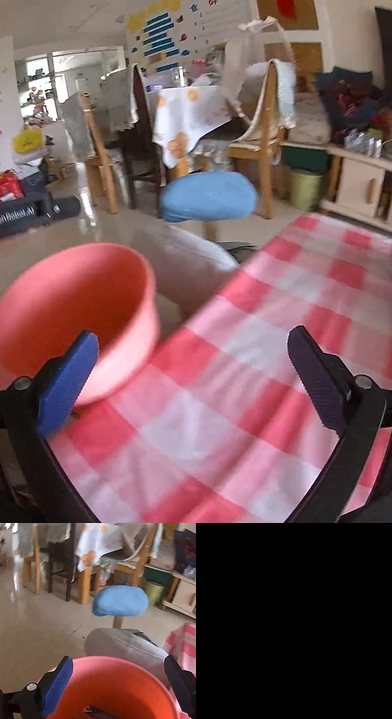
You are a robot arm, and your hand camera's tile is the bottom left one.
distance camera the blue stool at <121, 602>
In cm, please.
55.5 cm, roughly.
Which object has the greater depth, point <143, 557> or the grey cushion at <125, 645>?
Point <143, 557> is more distant.
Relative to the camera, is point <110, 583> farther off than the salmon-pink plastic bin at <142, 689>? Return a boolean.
true
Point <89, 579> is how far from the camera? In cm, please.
Point <89, 579> sits about 122.9 cm away.
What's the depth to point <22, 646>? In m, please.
Point <22, 646> sits about 0.872 m away.
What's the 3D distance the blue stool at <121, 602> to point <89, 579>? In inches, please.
The distance is about 29.8 in.
